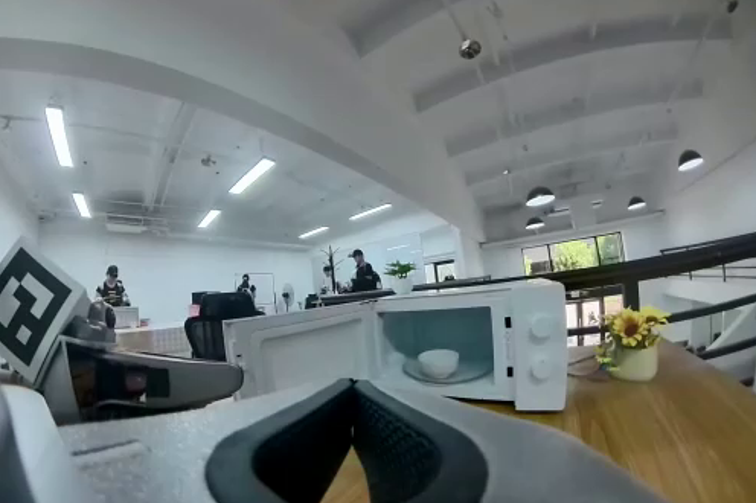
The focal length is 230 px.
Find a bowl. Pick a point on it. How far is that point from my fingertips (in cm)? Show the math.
Where the fingertips would meet: at (343, 380), depth ≈ 10.7 cm
Bowl: at (438, 363), depth ≈ 51.8 cm
Ahead = object depth − fingertip depth = 51.8 − 10.7 = 41.1 cm
Right of the fingertips ≈ 20.2 cm
Down from the fingertips ≈ 16.8 cm
Distance = √(ahead² + right² + down²) = √(41.1² + 20.2² + 16.8²) = 48.8 cm
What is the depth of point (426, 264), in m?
5.611
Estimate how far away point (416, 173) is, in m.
2.869
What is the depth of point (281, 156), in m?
3.769
